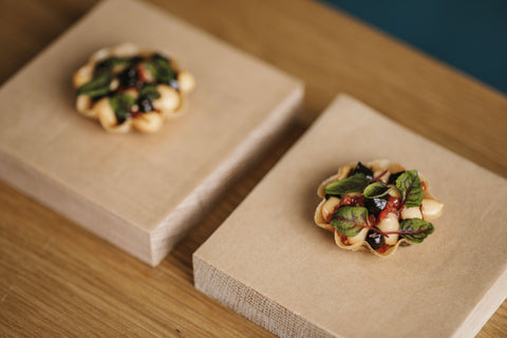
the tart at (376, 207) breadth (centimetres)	5
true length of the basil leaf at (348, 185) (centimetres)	2
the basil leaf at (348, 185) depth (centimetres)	47
